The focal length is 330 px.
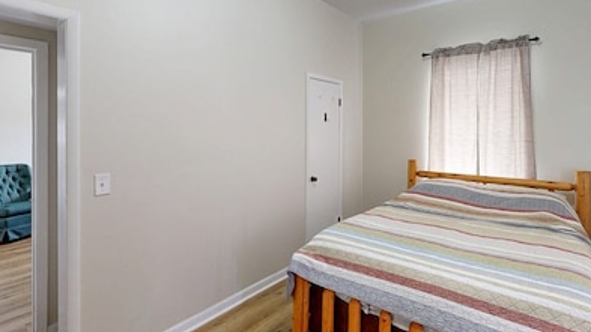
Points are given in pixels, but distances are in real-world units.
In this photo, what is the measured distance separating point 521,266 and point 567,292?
9.8 inches

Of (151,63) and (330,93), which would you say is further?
(330,93)

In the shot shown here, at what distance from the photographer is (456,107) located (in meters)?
3.30

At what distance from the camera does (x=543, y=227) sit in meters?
2.29

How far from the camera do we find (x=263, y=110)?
284 cm

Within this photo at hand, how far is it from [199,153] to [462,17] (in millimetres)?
2942

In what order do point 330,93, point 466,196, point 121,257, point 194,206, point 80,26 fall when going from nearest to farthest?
point 80,26
point 121,257
point 194,206
point 466,196
point 330,93

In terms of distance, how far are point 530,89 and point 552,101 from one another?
0.20m

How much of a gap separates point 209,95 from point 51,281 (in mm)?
1659

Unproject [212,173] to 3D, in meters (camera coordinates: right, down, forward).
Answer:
(-0.61, 0.03, 2.47)

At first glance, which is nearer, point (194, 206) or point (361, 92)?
point (194, 206)

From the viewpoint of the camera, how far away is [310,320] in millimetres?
2174

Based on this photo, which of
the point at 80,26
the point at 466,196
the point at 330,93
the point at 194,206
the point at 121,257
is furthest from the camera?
the point at 330,93

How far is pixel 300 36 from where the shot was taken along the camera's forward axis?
3139mm

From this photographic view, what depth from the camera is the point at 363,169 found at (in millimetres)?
4169

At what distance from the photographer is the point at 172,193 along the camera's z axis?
222 cm

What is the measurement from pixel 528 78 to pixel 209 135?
2.87 meters

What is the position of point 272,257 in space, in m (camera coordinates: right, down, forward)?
(-0.20, 0.80, 3.10)

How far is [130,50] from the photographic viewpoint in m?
1.89

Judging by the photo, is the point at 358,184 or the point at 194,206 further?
the point at 358,184

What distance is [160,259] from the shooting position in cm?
221

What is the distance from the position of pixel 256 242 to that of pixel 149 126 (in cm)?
137

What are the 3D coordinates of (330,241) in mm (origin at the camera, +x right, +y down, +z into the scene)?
(213, 441, 2082)
